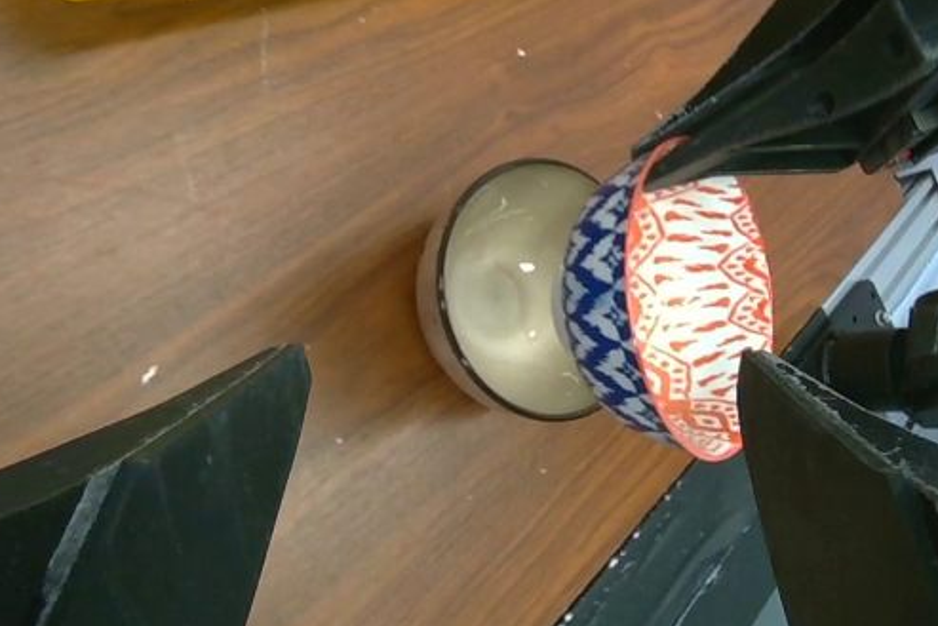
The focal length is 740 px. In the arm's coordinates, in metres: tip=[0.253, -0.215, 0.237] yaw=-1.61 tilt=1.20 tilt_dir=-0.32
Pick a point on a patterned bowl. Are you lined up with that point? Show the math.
Patterned bowl: pixel (668, 284)
Where the gripper would land if lowered straight down: (235, 408)
Error right in the picture ~ 0.143 m
Error up in the picture ~ 0.053 m
Picture right, in the arm's axes = (cos(yaw), sin(yaw)) = (cos(-1.61), sin(-1.61)) = (-0.039, -0.999)
Picture up, in the arm's axes = (-sin(yaw), cos(yaw)) = (0.999, -0.039)
Move = error right * picture right + error up * picture up = 0.143 * (-0.039, -0.999) + 0.053 * (0.999, -0.039) = (0.047, -0.145) m
Target = tip + move = (0.253, -0.215) + (0.047, -0.145) = (0.300, -0.360) m
Length of the move = sqrt(0.047**2 + (-0.145)**2) = 0.152 m
Lined up (within 0.02 m)? 0.152 >= 0.02, so no
